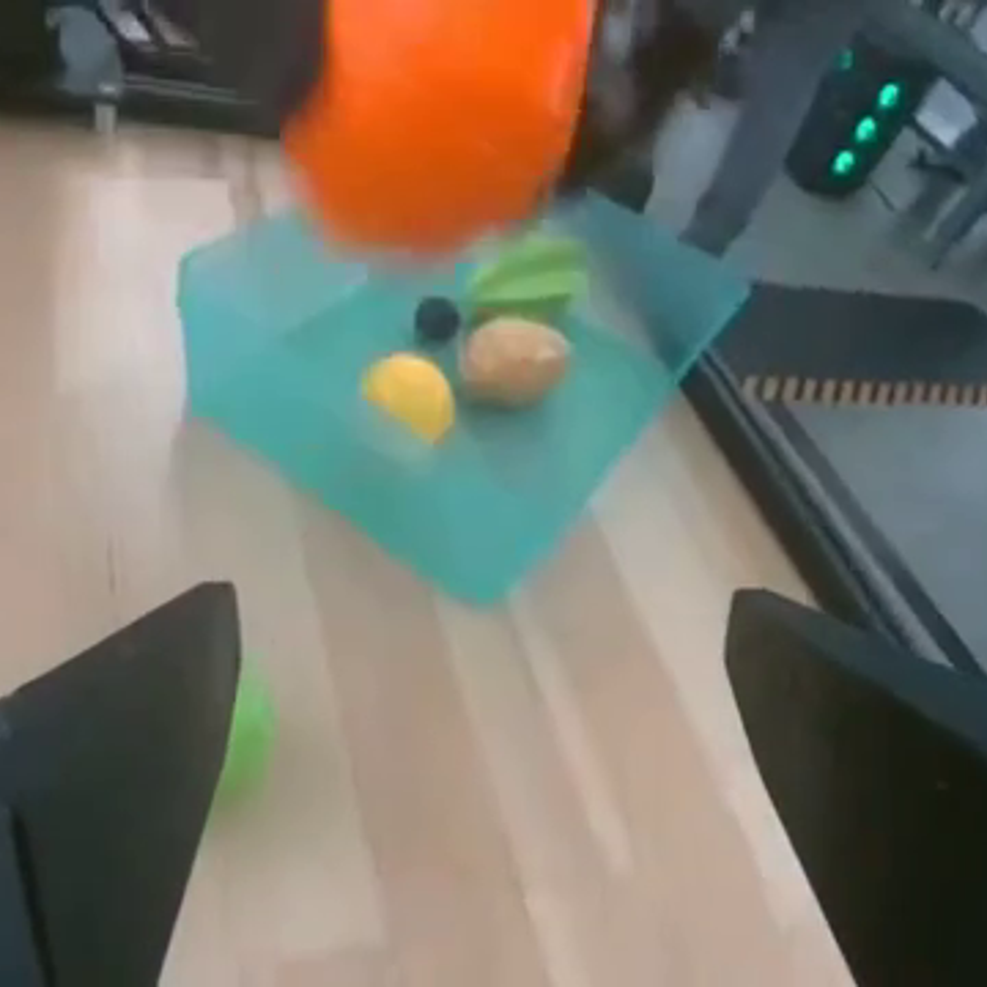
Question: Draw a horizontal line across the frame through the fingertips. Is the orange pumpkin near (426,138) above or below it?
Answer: above

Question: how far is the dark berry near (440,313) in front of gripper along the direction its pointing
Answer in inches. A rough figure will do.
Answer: 14 in

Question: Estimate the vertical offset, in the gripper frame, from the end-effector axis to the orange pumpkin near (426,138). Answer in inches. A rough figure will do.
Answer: up by 2 in

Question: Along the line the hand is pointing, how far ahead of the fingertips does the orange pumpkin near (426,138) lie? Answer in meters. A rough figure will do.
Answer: 0.03 m

